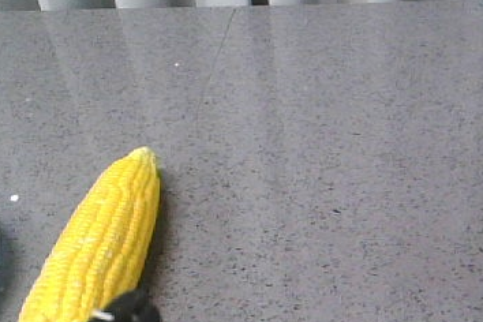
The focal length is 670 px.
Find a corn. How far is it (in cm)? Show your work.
Position in the image: (93, 265)
Edge pixels: (60, 237), (136, 283)
Size in pixels = sqrt((136 - 60)^2 + (283 - 237)^2) = 89 px
Real size: about 4.9 cm
Distance = focal length * real size / size in pixels = 670 * 4.9 / 89 = 36.9 cm
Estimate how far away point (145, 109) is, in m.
0.578
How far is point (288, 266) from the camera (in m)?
0.417
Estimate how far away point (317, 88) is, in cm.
59.9
